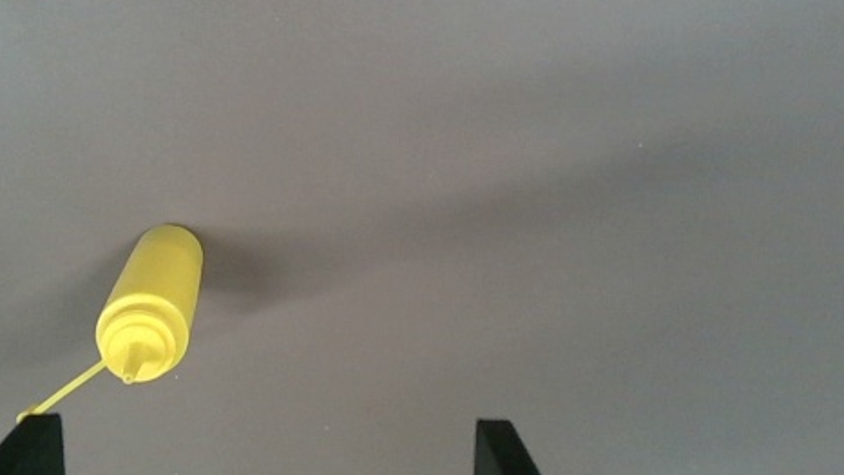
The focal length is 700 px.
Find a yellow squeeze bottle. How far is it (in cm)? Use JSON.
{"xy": [145, 319], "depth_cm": 35.5}
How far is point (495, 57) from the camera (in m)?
0.484
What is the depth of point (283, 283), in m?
0.508
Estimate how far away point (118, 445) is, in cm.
52.7
